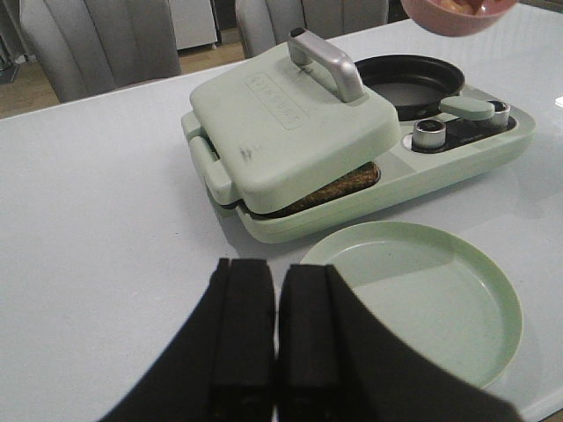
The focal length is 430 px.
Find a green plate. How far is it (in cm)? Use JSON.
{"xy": [428, 285], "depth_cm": 38.6}
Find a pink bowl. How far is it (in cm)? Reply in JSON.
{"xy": [435, 18], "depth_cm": 44.8}
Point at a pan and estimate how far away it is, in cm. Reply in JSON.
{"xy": [413, 83], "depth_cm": 60.8}
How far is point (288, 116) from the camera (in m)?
0.435
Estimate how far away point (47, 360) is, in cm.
36.7
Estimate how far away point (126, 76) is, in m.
1.681
